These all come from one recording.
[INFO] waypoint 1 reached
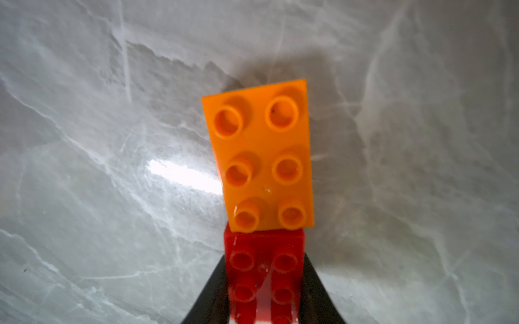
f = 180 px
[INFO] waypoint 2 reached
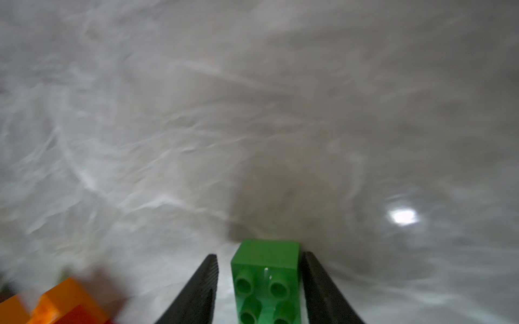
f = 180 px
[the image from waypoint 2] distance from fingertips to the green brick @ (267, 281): 1.5 cm
